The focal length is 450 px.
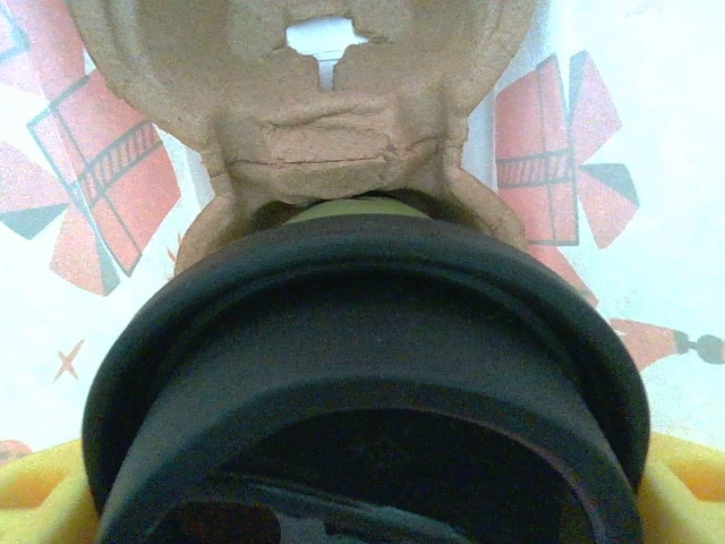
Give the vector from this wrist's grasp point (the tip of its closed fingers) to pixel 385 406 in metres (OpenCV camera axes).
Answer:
(0.002, -0.020, -0.041)

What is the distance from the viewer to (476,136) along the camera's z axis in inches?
5.94

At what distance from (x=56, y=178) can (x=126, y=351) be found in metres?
0.125

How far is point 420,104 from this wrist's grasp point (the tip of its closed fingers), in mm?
89

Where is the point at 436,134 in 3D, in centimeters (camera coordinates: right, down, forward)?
(2.3, -4.0, 12.7)

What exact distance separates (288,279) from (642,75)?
0.467ft

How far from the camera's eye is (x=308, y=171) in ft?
0.409

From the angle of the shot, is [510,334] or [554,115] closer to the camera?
[510,334]

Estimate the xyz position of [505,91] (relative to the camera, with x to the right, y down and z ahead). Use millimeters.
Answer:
(48, -59, 144)

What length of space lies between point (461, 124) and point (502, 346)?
80 mm

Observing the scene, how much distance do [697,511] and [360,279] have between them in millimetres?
57

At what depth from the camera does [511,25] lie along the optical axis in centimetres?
11.5

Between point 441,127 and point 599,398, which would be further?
point 441,127

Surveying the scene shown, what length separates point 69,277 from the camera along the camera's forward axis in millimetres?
171

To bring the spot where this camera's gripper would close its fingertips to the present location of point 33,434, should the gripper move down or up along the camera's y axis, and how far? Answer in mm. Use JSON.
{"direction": "down", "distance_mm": 38}

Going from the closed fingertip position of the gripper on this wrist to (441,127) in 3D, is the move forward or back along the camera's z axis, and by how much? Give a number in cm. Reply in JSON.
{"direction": "forward", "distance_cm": 3.3}

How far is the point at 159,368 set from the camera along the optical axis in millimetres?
71

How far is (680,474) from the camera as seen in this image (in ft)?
0.234

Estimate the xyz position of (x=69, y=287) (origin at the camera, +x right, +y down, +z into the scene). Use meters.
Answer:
(-0.112, 0.005, 0.172)

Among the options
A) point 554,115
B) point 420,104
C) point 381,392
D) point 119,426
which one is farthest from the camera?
point 554,115

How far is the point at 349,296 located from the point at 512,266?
2.4 centimetres

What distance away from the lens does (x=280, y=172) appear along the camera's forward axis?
0.411ft

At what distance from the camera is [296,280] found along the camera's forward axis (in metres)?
0.065

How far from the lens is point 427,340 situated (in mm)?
56

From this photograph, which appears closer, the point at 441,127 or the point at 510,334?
the point at 510,334

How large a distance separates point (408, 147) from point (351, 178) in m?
0.018

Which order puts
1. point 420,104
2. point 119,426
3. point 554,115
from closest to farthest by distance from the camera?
1. point 119,426
2. point 420,104
3. point 554,115
